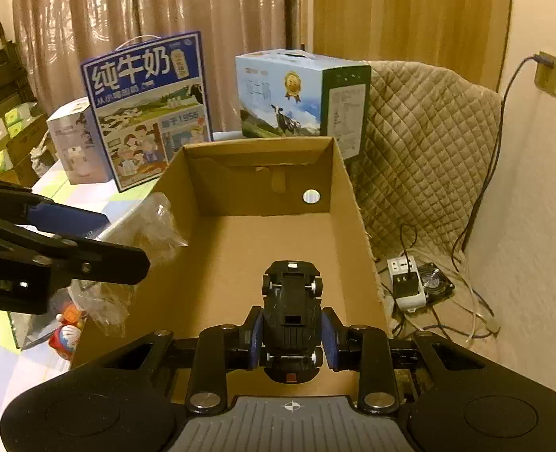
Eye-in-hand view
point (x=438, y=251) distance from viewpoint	789 mm
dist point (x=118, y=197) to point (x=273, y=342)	540 mm
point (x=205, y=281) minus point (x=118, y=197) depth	-171 mm
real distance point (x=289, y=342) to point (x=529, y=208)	700 mm
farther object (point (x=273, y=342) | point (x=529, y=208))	point (x=529, y=208)
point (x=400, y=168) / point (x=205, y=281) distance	547 mm
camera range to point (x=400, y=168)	683 mm
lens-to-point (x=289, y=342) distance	124 mm
